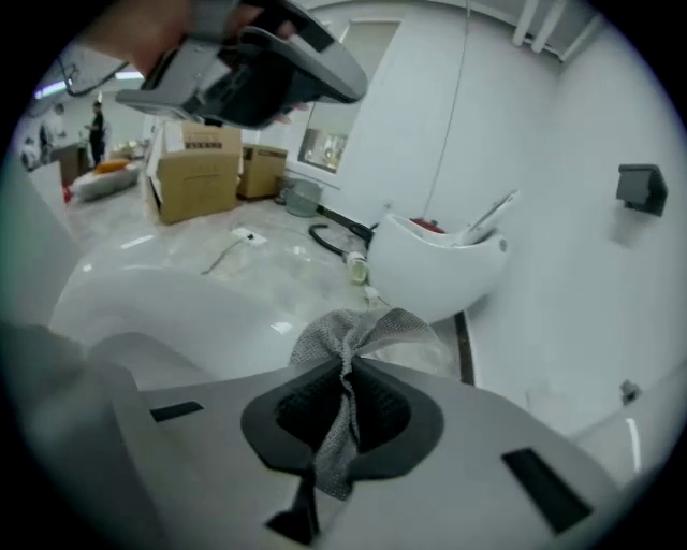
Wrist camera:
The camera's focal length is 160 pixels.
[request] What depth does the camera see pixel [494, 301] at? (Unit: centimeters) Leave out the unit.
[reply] 77.7
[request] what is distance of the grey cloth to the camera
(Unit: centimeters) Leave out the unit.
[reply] 11.7
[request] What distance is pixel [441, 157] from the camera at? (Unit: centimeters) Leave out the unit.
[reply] 110.9
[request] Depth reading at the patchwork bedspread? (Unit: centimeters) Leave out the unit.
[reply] patchwork bedspread not visible
